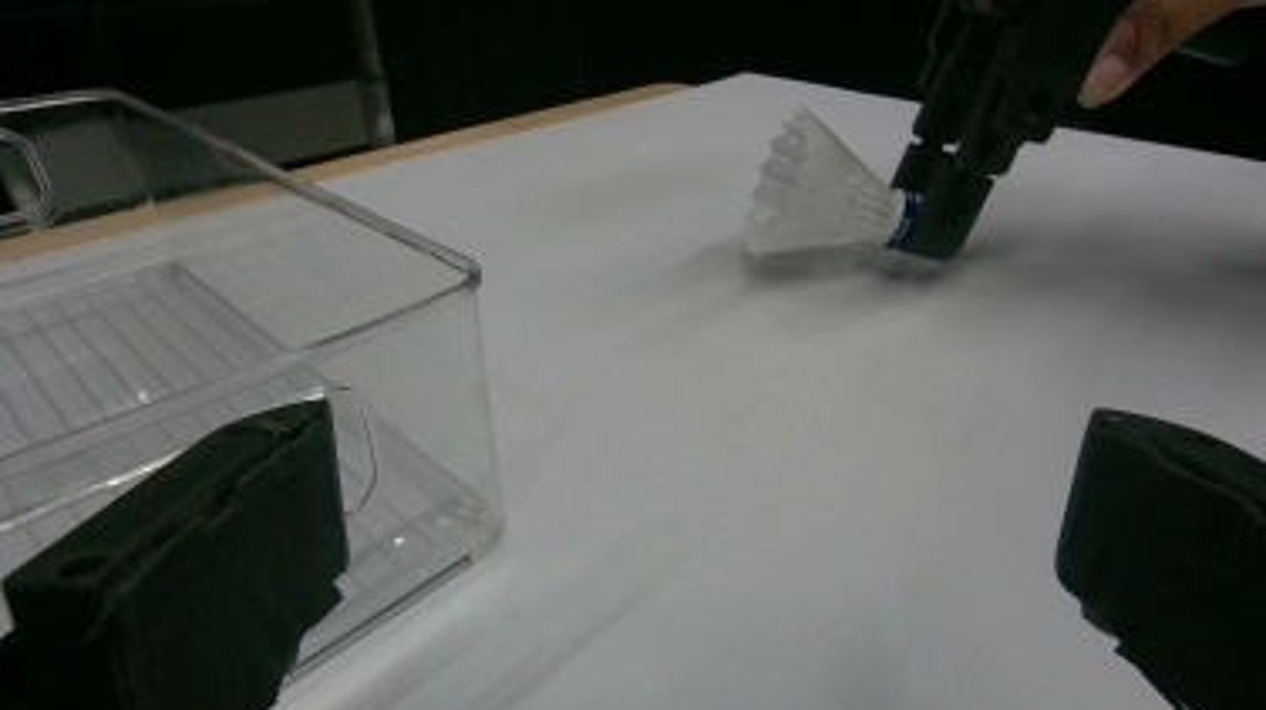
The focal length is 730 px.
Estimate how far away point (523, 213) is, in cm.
39.9
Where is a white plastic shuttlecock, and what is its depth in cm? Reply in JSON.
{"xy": [823, 203], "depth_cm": 31.2}
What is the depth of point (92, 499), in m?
0.110
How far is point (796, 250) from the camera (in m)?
0.362
